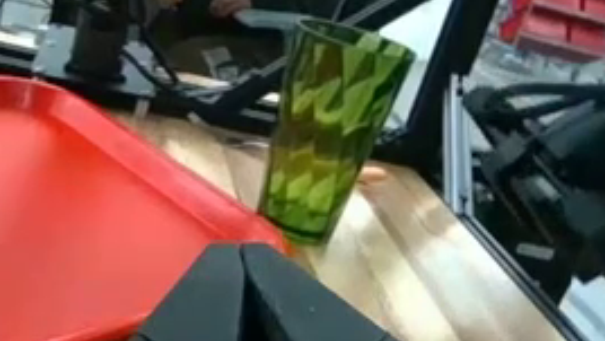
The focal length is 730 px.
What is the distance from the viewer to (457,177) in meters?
0.772

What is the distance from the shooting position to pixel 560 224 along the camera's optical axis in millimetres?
529

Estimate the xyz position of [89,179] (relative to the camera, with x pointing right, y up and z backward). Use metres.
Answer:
(-0.166, -0.007, -0.552)

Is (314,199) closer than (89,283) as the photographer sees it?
No

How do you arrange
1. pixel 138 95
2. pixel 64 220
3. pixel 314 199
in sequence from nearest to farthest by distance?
pixel 64 220 < pixel 314 199 < pixel 138 95

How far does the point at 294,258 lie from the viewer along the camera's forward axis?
549 millimetres

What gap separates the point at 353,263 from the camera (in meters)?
0.573

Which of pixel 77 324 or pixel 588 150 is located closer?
pixel 77 324

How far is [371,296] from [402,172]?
0.306 metres

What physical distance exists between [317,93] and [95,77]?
284 mm

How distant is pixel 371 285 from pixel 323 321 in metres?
0.478

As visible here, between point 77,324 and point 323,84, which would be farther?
point 323,84

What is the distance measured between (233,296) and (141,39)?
2.281 ft

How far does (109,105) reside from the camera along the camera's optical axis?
2.386ft

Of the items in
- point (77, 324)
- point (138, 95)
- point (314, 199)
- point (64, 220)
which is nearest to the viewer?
point (77, 324)

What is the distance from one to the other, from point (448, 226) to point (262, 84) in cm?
23.4

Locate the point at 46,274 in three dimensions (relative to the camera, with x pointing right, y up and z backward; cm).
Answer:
(-15.3, -6.2, -41.9)

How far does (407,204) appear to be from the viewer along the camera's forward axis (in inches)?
28.85

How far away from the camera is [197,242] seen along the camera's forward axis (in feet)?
1.685

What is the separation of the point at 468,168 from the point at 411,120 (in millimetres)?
83

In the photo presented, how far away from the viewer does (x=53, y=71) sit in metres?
0.707

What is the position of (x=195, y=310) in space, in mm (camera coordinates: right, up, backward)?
(-12, -15, -80)

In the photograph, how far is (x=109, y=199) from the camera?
536 millimetres
